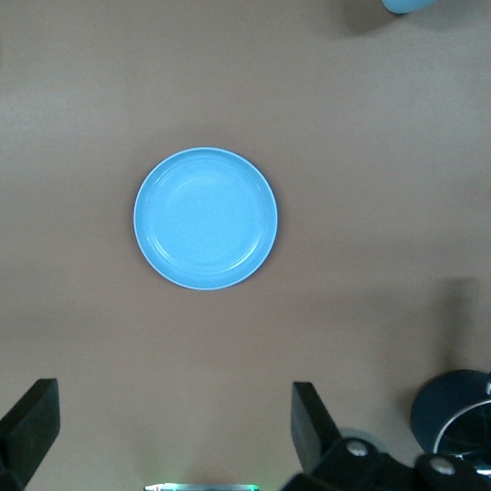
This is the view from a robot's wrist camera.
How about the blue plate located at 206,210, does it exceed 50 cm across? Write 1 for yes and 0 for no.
0
